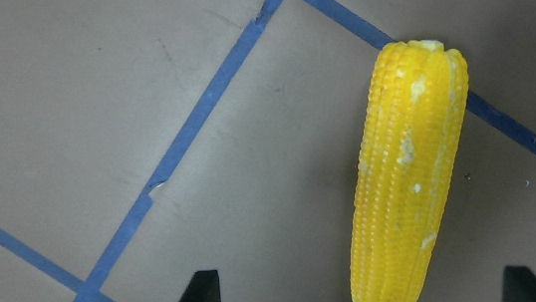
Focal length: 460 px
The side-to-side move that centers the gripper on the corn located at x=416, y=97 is three centimetres to the right.
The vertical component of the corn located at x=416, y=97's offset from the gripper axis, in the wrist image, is six centimetres up.
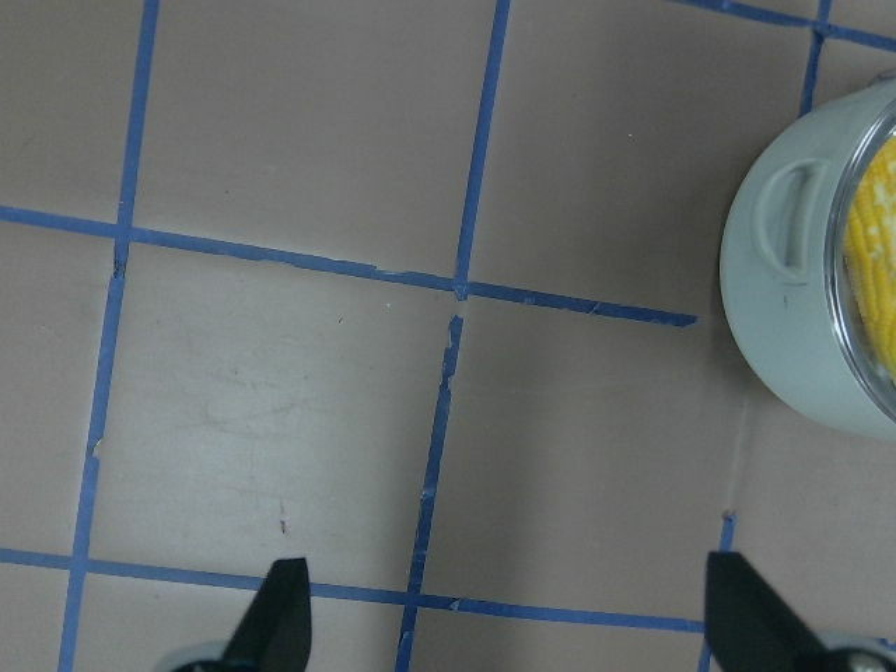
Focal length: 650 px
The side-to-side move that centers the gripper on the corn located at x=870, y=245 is twenty-six centimetres to the right.
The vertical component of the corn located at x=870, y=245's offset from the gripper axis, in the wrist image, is nine centimetres up.
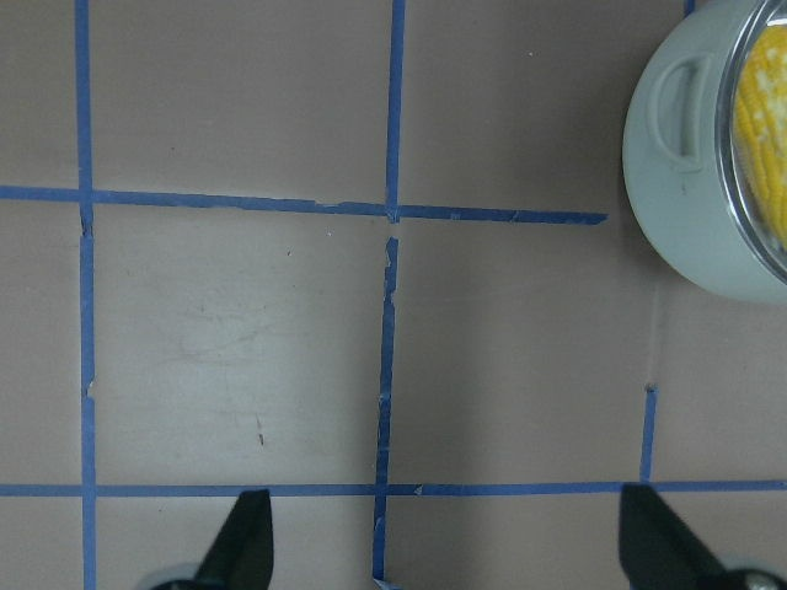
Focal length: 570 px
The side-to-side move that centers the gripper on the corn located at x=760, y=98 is twenty-four centimetres to the right.
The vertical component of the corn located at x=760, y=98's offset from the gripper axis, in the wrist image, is seventeen centimetres up.
